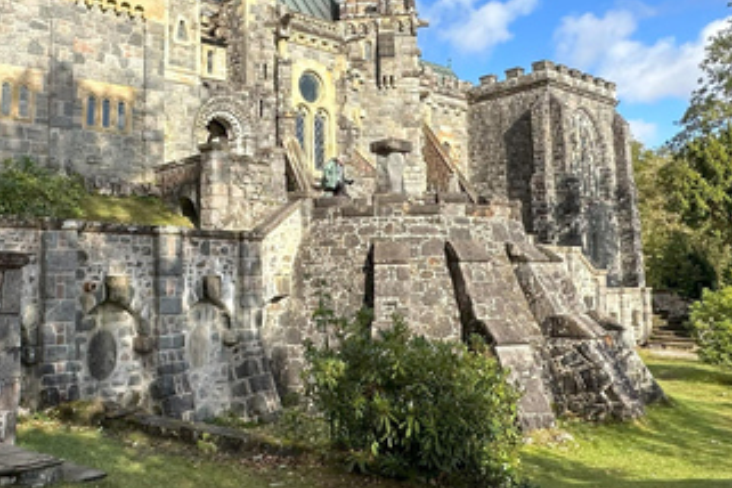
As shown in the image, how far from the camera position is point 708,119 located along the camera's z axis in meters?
27.2

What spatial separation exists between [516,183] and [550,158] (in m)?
2.57

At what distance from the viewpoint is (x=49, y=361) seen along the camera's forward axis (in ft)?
35.8

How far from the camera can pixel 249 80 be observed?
26.9 metres

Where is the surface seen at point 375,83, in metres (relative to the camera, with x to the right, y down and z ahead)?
(0.26, -7.89, 34.25)

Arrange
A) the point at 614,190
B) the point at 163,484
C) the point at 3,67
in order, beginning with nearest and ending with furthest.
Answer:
the point at 163,484
the point at 3,67
the point at 614,190

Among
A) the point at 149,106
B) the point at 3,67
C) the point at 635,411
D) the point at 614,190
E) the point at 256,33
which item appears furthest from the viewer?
the point at 614,190

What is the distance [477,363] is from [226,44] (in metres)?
23.2

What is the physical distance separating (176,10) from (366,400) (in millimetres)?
21068

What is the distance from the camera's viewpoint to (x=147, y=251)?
41.6 ft

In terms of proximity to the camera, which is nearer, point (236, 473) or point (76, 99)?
point (236, 473)

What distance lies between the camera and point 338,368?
766 cm

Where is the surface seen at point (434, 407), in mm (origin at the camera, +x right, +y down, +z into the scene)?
(569, 1460, 7379)

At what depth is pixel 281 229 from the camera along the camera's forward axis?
50.2ft

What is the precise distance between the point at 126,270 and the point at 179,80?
518 inches

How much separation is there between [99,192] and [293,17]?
15.3m

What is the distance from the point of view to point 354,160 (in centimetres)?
3271

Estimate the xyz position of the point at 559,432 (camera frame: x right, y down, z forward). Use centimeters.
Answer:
(289, 278, 1257)

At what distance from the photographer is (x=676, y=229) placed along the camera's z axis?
1561 inches

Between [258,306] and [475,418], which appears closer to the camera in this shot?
[475,418]

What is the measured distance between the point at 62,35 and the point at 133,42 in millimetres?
2252

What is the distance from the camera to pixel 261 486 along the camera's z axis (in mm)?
6844

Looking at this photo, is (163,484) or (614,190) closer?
(163,484)
